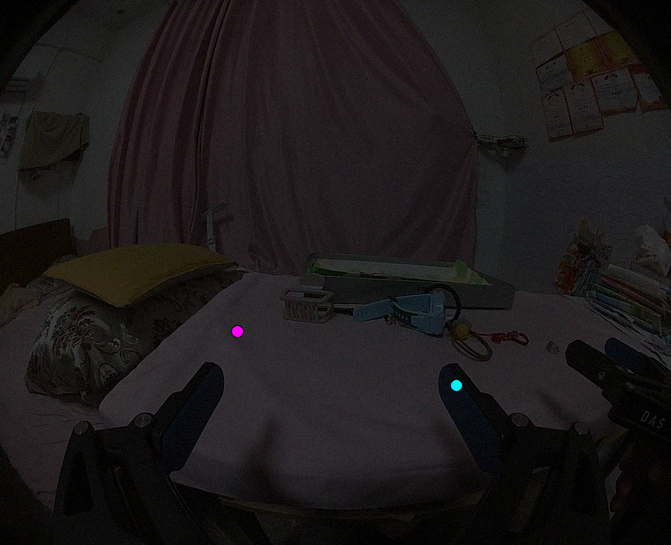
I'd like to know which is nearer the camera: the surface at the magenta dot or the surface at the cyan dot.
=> The surface at the cyan dot.
